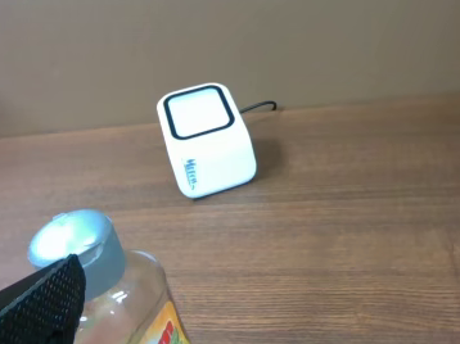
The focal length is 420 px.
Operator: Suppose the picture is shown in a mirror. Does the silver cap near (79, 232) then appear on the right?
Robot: yes
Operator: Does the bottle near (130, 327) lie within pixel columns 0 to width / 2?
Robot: yes
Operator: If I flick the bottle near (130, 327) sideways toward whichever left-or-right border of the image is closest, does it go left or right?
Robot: left
